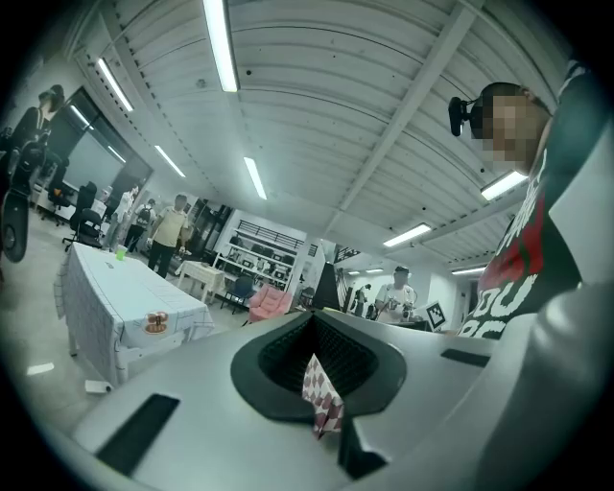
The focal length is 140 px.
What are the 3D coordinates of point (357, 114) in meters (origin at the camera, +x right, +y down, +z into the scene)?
(0.537, -1.432, 1.248)

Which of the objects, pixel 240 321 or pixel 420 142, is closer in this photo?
pixel 420 142

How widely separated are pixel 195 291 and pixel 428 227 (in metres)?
5.134

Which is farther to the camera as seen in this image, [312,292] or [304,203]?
[312,292]

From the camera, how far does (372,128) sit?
1.337m

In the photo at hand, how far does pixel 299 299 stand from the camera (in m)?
5.136

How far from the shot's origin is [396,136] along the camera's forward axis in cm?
115.5

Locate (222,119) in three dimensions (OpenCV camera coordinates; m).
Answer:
(-1.370, -1.958, 1.657)

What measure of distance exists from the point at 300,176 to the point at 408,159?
181.7 cm

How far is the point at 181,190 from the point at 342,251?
23.046 feet

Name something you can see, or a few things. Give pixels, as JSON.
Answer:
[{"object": "cup", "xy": [121, 252]}]

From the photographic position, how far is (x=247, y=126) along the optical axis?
173.6cm

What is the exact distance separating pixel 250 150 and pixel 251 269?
279.4 cm

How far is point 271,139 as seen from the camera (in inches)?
75.46

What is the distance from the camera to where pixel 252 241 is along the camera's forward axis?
390.3cm

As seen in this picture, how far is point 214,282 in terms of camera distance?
7.276ft

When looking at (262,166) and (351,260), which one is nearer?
(262,166)

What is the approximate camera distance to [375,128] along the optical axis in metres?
1.324
